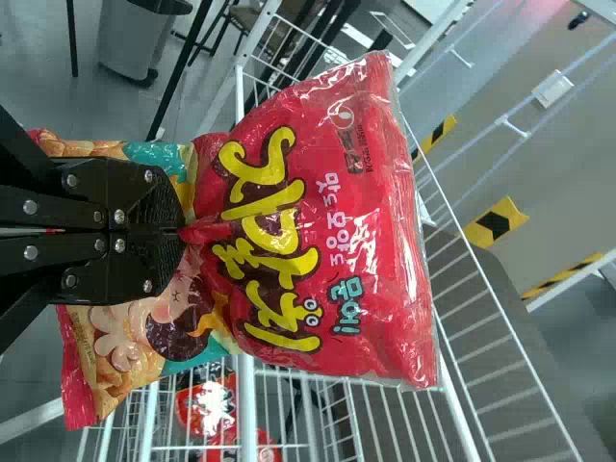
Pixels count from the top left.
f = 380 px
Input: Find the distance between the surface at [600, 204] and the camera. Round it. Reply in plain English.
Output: I'd estimate 5 ft.
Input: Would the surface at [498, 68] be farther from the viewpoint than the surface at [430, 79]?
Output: No.
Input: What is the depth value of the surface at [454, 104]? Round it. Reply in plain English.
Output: It's roughly 7 ft from the lens.
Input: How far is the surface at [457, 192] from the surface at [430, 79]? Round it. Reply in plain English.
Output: That's roughly 3 ft.
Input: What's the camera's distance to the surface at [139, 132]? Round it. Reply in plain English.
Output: Its depth is about 6 ft.
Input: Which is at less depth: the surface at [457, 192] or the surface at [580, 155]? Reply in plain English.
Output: It's the surface at [580, 155].
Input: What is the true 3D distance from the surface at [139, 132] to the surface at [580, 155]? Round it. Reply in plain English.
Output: I'd say 6 ft.
